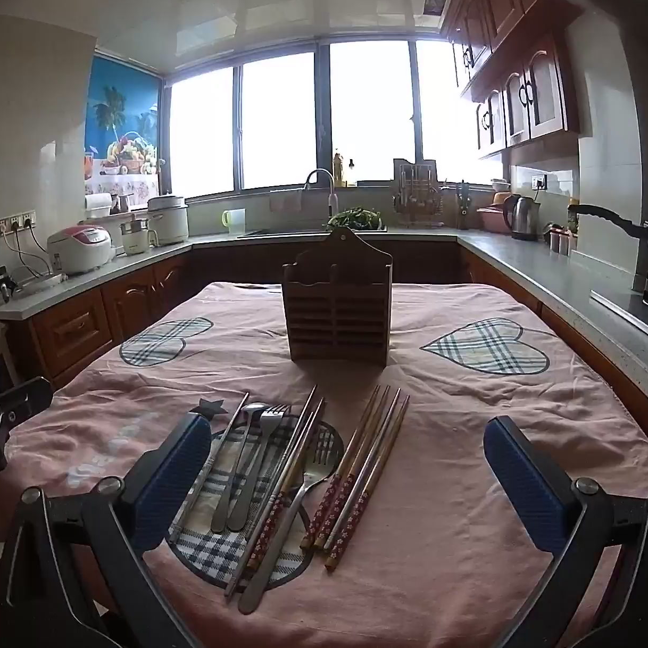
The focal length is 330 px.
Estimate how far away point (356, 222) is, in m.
1.754
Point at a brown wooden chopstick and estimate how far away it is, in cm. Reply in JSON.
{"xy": [372, 428], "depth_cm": 31.9}
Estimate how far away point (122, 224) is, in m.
1.441
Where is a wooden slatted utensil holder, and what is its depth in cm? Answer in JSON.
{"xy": [337, 289], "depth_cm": 43.0}
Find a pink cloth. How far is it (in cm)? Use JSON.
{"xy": [440, 562], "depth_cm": 17.4}
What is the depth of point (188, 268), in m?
1.663
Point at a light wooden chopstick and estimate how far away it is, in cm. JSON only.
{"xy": [342, 541], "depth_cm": 19.7}
